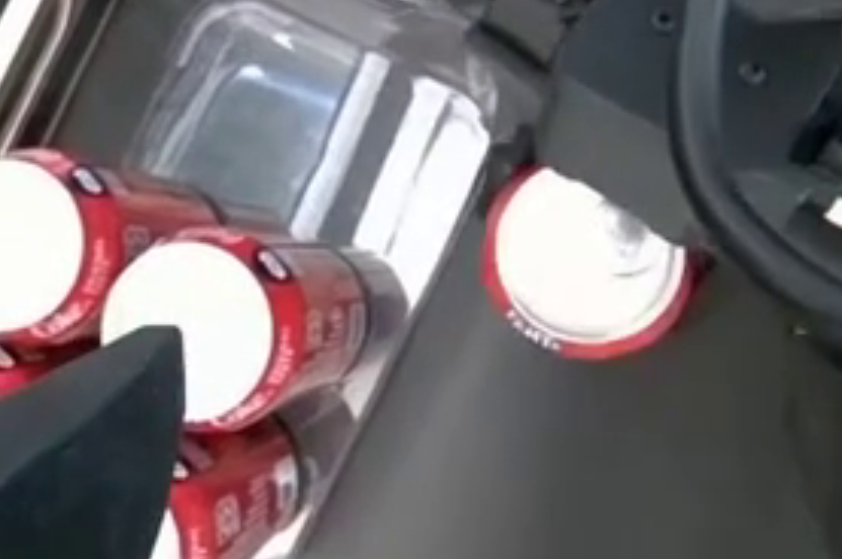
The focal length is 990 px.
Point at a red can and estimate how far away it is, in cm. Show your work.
Position in the image: (588, 259)
Edge pixels: (488, 220), (671, 329)
Span in pixels = √((671 - 488)² + (329 - 220)²) = 213 px
Physical span ≈ 6.2 cm
Depth = focal length · physical span / span in pixels = 990 · 6.2 / 213 = 28.8 cm
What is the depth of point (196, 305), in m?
0.301
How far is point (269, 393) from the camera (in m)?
0.305
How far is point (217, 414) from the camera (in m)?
0.297
